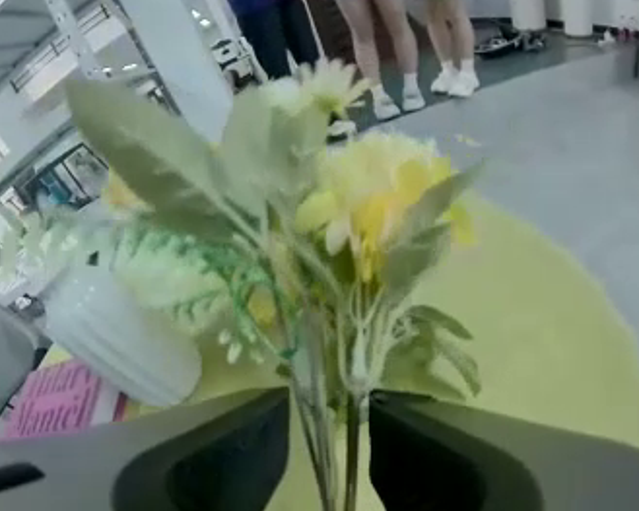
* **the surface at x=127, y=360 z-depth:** 16.5 centimeters
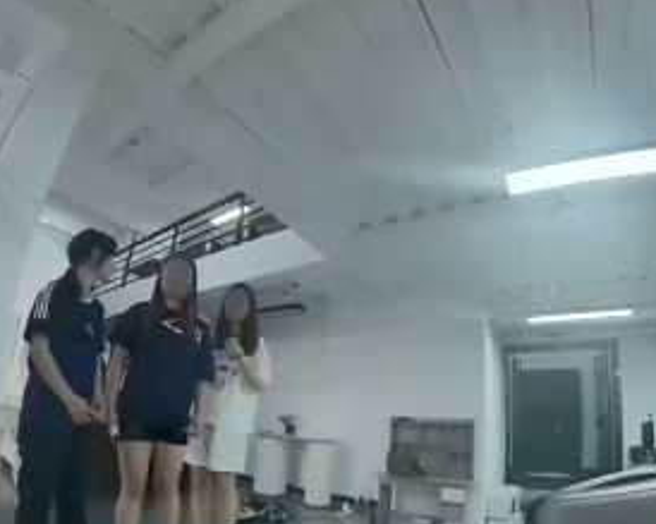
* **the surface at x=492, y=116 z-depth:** 208.8 centimeters
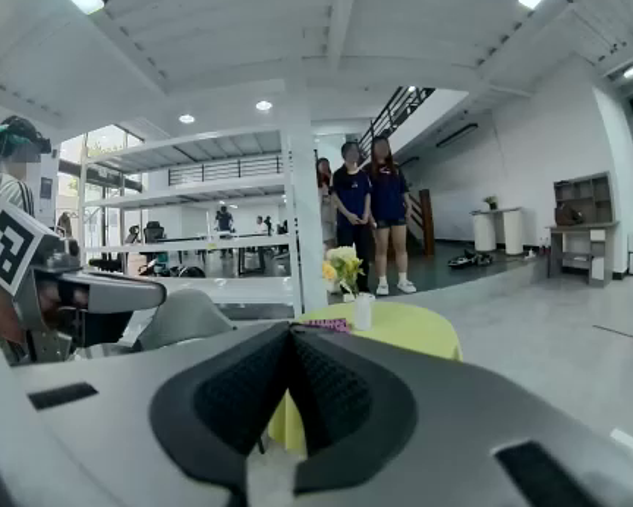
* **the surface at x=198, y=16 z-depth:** 100.1 centimeters
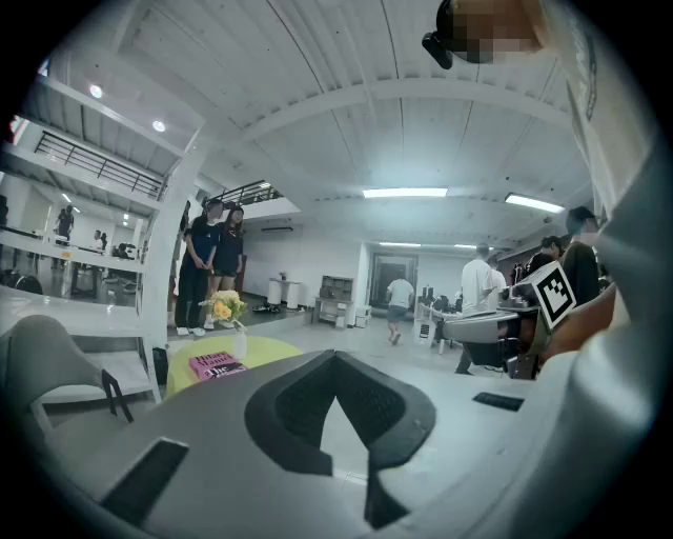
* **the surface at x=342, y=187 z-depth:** 287.4 centimeters
